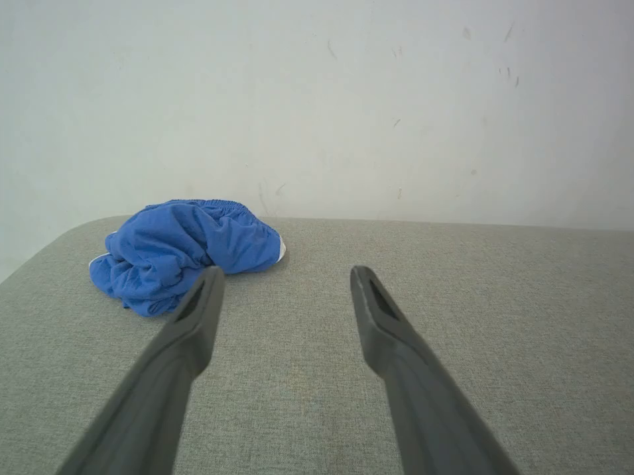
The scene depth at the garment seen at (185,250) is 0.289 m.
The scene depth at the surface at (619,381) is 0.257 m.
The scene depth at the surface at (550,362) is 0.268 m.
The scene depth at the surface at (489,327) is 0.297 m.
